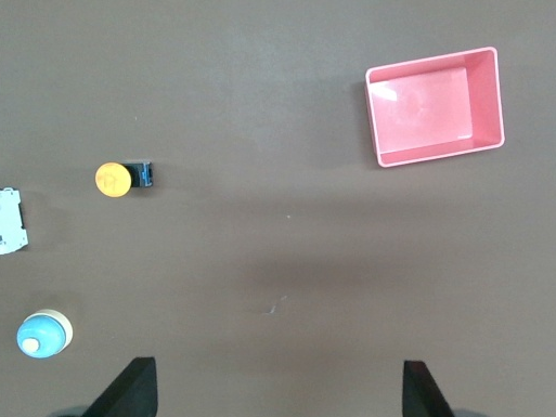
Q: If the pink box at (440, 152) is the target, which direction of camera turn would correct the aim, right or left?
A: Right
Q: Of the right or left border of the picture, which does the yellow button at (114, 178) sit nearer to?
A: Left
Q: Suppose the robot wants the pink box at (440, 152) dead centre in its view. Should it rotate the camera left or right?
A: Right
